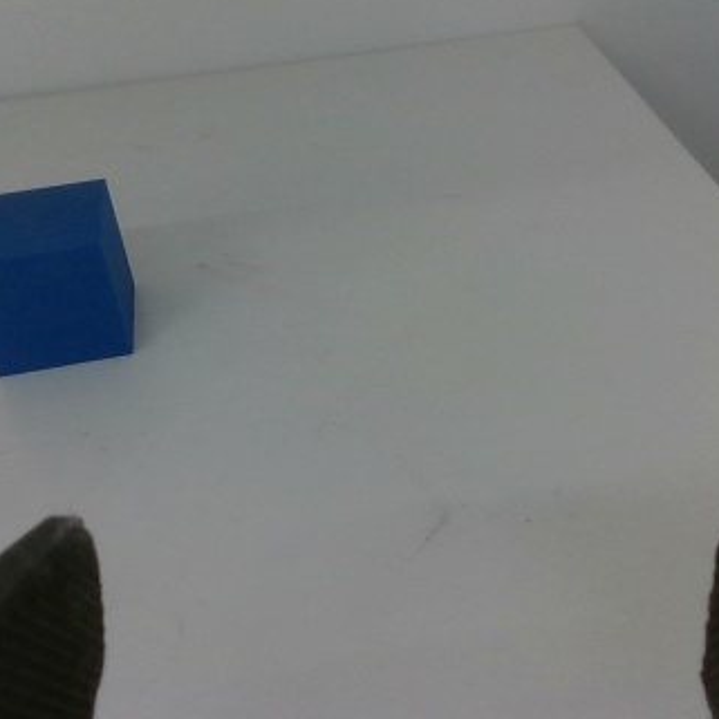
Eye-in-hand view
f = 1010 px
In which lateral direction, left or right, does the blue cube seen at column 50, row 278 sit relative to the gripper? left
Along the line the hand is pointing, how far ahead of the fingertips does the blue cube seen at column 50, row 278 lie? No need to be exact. about 24 cm
